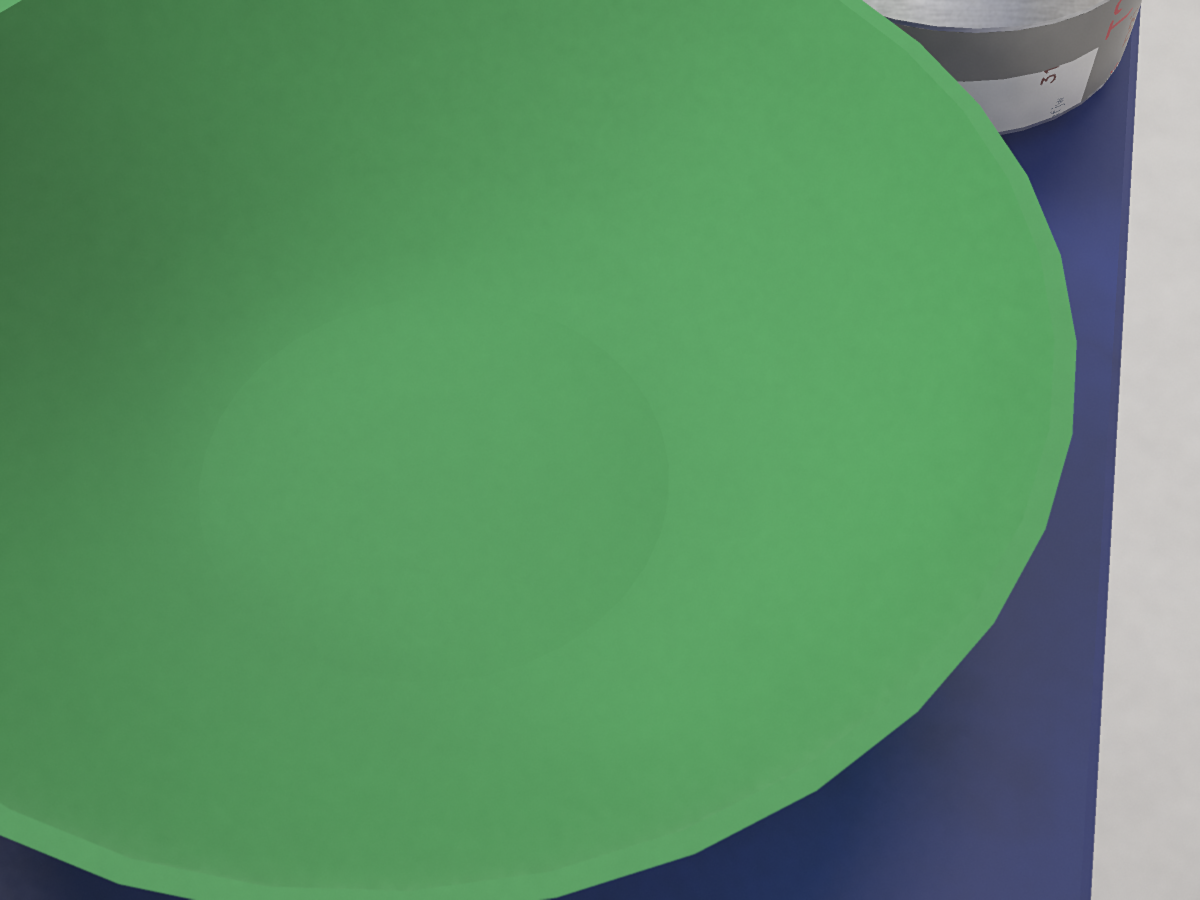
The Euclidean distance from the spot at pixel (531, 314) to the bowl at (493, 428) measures 1.0 inches.
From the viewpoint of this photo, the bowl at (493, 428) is 11.0 inches away.
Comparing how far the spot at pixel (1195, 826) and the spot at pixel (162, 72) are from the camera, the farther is the spot at pixel (1195, 826).
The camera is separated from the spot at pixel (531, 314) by 11.5 inches.
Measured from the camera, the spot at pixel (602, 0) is 11.5 inches away.
